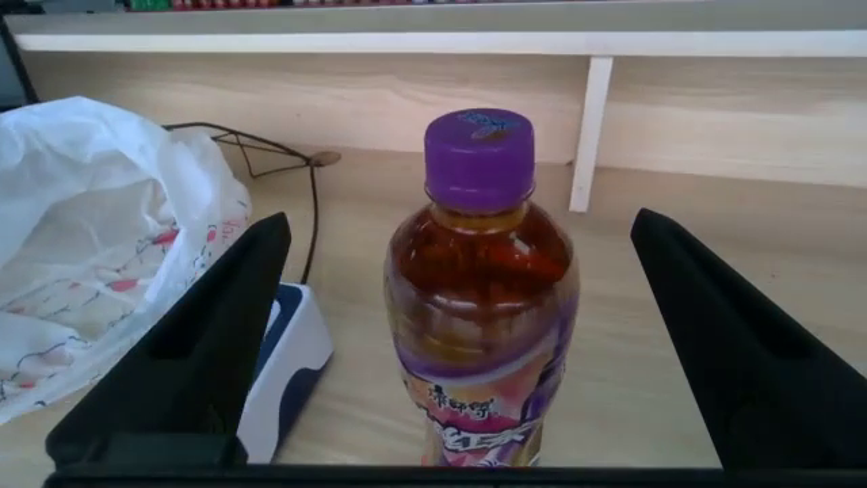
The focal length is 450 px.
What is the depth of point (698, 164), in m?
0.483
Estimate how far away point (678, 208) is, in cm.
44.8
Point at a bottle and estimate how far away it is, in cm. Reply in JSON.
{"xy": [480, 263], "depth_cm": 11.4}
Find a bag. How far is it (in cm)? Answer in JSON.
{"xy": [125, 198], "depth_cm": 52.7}
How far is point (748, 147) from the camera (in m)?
0.455
